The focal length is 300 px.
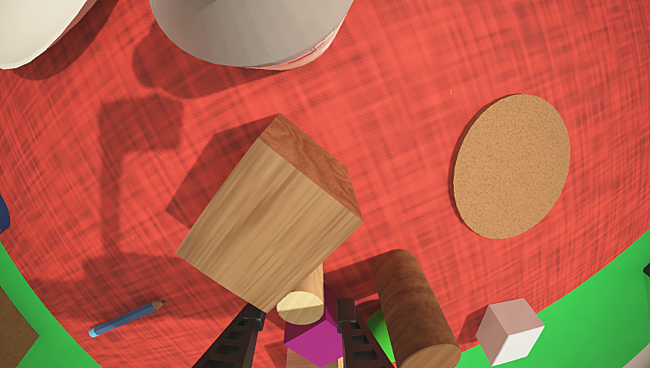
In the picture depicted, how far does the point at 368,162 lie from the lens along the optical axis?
0.162m

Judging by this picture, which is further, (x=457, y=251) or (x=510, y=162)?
(x=457, y=251)

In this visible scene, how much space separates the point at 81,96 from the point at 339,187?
169mm

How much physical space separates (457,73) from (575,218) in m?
0.159

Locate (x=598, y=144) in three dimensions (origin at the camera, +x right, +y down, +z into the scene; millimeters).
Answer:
(206, -30, 161)

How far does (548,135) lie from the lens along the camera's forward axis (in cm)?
15.5

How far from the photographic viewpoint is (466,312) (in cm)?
20.8

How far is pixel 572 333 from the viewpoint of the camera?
154.2 cm

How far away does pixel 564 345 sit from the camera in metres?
1.592

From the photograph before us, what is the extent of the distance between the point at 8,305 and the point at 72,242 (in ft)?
8.808

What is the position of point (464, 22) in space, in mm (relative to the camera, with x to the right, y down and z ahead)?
(76, -87, 136)

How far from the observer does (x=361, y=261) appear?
0.607ft

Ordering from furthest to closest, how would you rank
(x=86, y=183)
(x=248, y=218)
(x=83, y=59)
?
(x=86, y=183), (x=83, y=59), (x=248, y=218)

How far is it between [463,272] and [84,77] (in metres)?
0.282

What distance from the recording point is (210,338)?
210 mm

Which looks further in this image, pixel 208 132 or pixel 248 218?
pixel 208 132

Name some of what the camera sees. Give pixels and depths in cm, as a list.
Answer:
- pencil [126, 317]: 19.3 cm
- cylinder [304, 300]: 13.1 cm
- cube [508, 331]: 17.6 cm
- block [274, 217]: 10.3 cm
- coaster [510, 165]: 16.1 cm

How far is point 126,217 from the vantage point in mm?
170
